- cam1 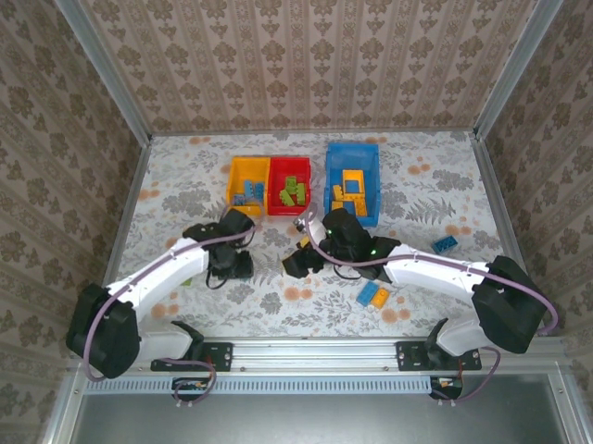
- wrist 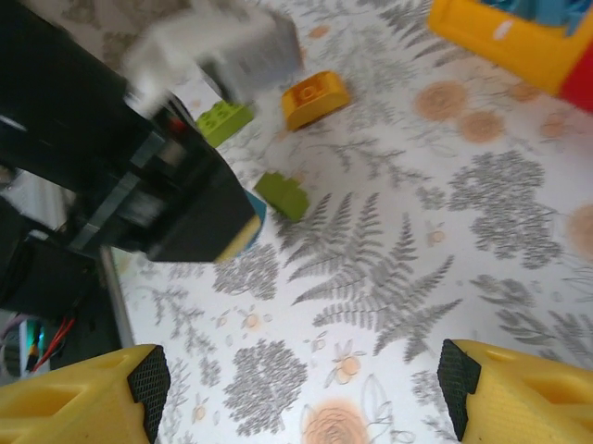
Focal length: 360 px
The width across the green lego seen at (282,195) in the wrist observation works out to one inch.
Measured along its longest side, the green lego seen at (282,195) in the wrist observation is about two inches.
